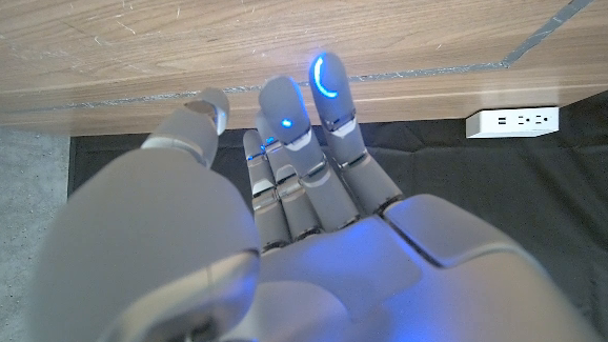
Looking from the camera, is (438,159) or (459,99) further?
(438,159)

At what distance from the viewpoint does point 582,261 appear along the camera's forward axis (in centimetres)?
49.5

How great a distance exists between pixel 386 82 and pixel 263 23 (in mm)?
218

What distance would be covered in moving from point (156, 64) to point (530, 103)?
0.656m

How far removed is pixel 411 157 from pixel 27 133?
3.905ft

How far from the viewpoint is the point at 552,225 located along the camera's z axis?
516 mm

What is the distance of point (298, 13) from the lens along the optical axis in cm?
23.0

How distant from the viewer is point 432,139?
0.583 m

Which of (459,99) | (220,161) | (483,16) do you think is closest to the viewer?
(483,16)

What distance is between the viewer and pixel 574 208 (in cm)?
50.4

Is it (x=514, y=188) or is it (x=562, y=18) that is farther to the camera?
(x=514, y=188)

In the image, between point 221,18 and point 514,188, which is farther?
point 514,188

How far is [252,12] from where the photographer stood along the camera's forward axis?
0.229 meters

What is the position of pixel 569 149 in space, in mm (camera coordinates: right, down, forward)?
(572, -41, 509)

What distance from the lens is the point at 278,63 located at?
0.326 meters

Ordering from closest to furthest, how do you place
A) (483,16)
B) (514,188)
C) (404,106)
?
(483,16)
(404,106)
(514,188)

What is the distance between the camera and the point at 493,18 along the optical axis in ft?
0.767

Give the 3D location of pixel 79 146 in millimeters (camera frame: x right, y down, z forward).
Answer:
(-821, -80, 863)

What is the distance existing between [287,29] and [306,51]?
43 millimetres

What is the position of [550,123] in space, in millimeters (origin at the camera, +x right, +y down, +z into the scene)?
(497, -87, 478)

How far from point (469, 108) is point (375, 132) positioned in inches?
7.93

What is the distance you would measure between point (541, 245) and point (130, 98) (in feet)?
2.988

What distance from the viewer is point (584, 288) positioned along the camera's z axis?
494 mm
